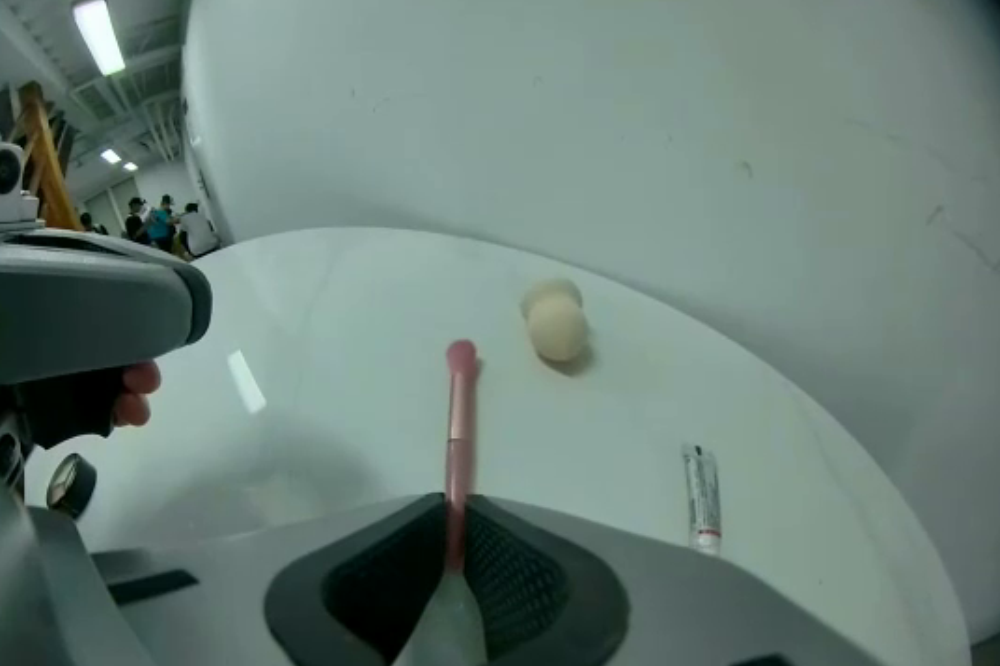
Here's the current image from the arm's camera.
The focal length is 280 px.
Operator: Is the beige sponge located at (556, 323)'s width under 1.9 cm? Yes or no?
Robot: no
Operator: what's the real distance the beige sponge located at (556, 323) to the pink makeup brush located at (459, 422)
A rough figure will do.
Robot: About 8 cm, straight-line.
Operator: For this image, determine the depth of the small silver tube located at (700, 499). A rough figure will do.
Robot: Roughly 11 cm.
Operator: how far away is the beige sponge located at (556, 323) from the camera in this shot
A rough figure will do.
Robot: Around 16 cm.
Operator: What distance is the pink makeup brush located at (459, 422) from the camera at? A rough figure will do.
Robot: Maybe 15 cm.
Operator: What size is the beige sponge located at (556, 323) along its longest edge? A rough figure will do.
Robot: I make the beige sponge located at (556, 323) about 5 cm.
